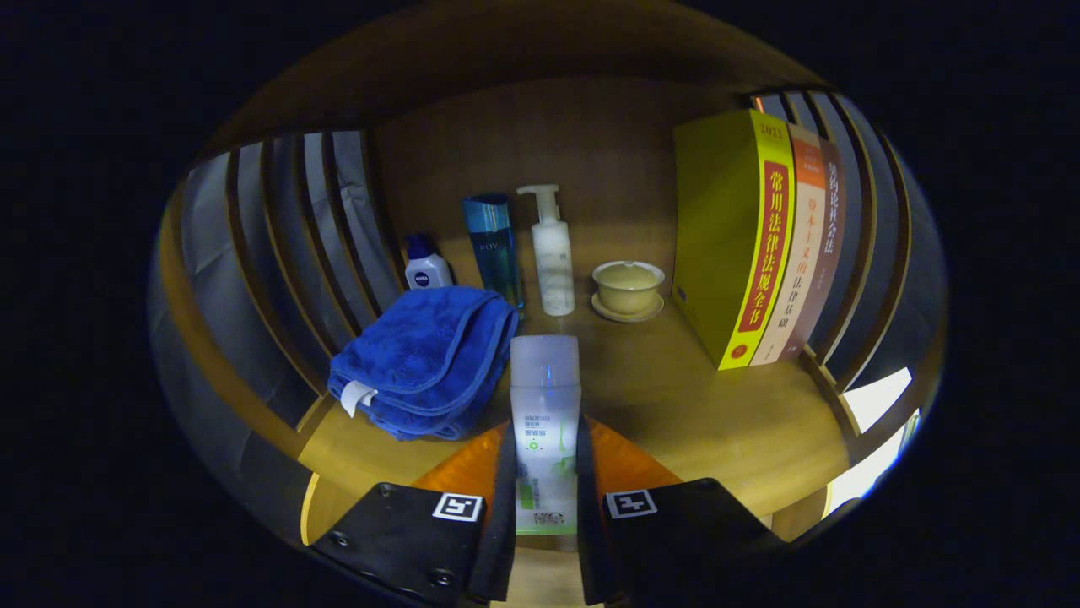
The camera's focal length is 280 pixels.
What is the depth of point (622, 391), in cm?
23.5
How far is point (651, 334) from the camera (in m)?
0.301
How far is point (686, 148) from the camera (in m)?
0.220
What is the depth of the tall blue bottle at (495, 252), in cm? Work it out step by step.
True span ≈ 4.7 cm
Endpoints: (475, 256), (515, 249)
Apparent span = sqrt((515 - 475)^2 + (256 - 249)^2) = 41 px
Depth = focal length * true span / apparent span = 280 * 4.7 / 41 = 32.1 cm
